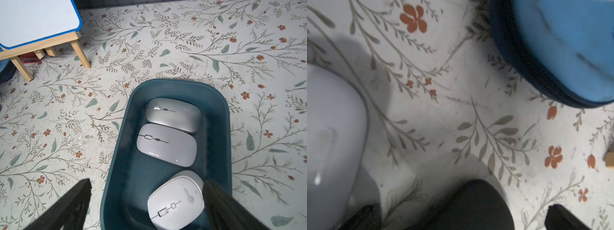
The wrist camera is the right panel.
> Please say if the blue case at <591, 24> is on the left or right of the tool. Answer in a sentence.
With the gripper as reference, the blue case at <591, 24> sits to the right.
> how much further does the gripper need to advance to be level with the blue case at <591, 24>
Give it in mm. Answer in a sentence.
Moving straight along its axis, the tool tip reaches the level of the blue case at <591, 24> after 35 millimetres.
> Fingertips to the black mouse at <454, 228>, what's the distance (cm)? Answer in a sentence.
From the fingertips, the distance to the black mouse at <454, 228> comes to 0.8 centimetres.
